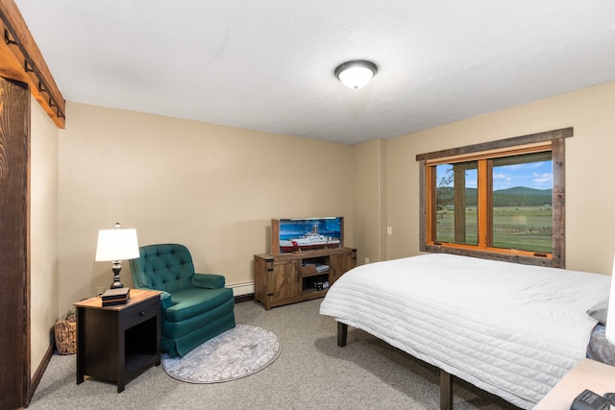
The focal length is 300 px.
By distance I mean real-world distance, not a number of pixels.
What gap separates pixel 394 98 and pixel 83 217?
356cm

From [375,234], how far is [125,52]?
4.00 m

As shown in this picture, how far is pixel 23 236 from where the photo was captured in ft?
6.67

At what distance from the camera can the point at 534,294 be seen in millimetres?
2020

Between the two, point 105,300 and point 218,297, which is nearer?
point 105,300

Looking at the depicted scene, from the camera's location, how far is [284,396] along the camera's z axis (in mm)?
2133

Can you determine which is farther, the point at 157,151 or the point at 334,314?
the point at 157,151

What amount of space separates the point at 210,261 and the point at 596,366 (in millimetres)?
3725

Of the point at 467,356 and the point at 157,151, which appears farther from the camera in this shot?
the point at 157,151

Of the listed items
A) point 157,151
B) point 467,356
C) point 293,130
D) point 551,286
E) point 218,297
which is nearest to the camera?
point 467,356

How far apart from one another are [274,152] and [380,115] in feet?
5.57

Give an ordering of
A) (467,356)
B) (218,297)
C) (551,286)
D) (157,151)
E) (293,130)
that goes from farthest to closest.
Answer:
(293,130)
(157,151)
(218,297)
(551,286)
(467,356)

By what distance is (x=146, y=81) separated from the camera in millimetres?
2674

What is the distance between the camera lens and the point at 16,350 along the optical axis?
1.99m

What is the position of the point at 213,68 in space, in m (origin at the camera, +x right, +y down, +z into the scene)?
(-0.77, -1.12, 2.44)

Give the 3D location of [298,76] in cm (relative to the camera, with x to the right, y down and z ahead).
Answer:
(-8, -111, 258)

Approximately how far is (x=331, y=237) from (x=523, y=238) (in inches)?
97.0

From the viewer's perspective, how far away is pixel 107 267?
331cm

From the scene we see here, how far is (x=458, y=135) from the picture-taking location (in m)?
3.90

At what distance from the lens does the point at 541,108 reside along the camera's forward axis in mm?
3143

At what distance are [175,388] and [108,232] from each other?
1.34 meters

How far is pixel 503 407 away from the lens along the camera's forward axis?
6.51 ft

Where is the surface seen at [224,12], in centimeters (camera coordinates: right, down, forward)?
(-48, -112, 173)
